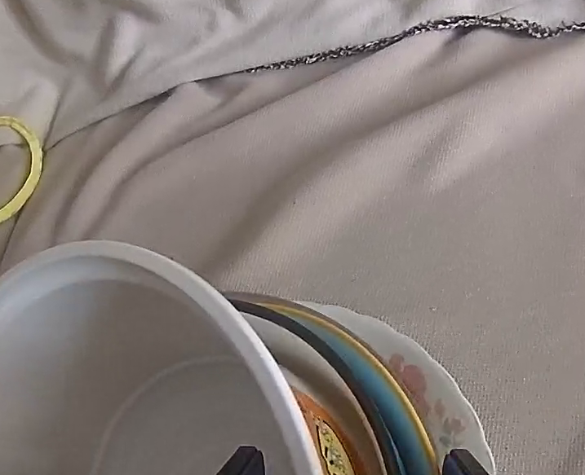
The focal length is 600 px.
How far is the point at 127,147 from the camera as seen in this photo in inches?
16.82

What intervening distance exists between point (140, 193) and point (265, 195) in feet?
0.308

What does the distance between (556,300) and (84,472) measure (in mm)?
220

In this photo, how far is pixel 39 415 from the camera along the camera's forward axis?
16.4 cm

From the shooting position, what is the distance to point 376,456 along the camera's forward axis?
125 millimetres

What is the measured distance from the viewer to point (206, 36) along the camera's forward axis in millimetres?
462

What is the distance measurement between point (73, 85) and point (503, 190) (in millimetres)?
400

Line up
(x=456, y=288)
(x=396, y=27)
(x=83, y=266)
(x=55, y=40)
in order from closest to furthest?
(x=83, y=266)
(x=456, y=288)
(x=396, y=27)
(x=55, y=40)

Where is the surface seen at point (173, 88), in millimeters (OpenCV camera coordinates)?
(-92, -115, 452)

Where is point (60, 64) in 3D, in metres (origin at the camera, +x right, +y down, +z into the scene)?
(-0.217, -0.165, 0.526)

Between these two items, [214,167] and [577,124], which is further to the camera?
[214,167]

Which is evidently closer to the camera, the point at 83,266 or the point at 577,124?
the point at 83,266

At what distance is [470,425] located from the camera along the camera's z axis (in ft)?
0.636

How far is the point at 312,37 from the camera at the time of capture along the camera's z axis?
1.391ft

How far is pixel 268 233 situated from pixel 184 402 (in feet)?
0.568

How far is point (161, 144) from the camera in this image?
421 mm

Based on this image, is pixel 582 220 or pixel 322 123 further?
pixel 322 123

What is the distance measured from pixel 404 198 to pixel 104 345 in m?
0.203

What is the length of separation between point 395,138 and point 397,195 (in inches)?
1.51

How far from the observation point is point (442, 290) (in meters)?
0.291

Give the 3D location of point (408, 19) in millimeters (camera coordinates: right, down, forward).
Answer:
(79, -157, 408)

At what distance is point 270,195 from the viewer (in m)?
0.354

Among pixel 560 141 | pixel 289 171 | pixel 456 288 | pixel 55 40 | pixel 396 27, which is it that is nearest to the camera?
pixel 456 288
